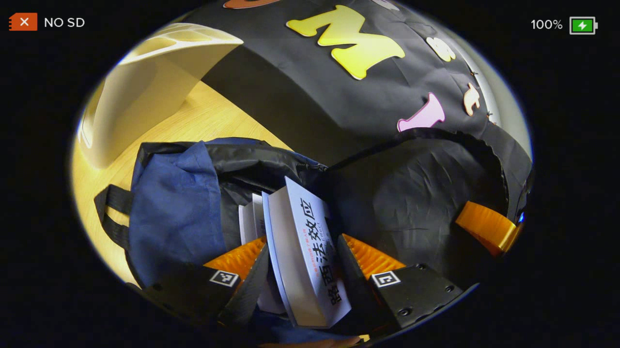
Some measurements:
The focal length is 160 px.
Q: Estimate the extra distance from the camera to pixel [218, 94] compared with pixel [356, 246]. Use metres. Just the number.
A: 0.232
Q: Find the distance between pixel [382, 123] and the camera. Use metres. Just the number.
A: 0.467
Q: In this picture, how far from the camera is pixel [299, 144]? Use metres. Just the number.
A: 0.519
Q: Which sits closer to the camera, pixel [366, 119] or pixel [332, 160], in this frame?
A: pixel [366, 119]
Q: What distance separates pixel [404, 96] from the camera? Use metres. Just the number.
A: 0.398
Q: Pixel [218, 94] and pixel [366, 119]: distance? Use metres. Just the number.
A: 0.488
